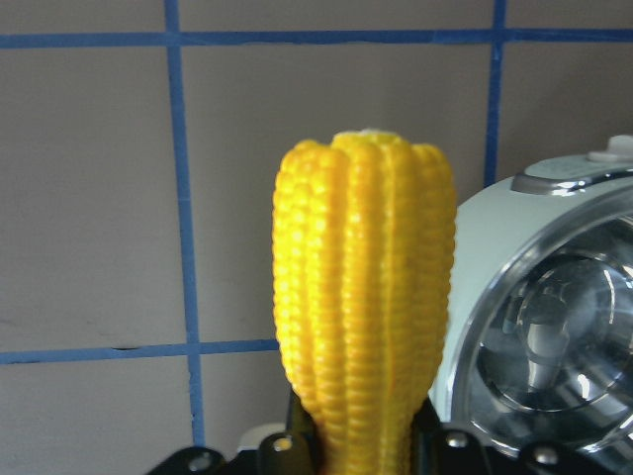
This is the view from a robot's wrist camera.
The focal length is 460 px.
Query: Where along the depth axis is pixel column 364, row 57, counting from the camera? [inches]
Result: Maybe 13.4 in.
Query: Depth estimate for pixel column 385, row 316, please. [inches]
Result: Approximately 4.5 in.
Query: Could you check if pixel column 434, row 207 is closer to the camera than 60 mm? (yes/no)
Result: no
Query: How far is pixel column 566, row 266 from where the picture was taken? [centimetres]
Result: Around 34.2 cm.
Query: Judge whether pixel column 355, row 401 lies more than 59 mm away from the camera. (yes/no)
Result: yes
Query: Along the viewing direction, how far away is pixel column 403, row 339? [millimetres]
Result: The camera is 116 mm from pixel column 403, row 339.
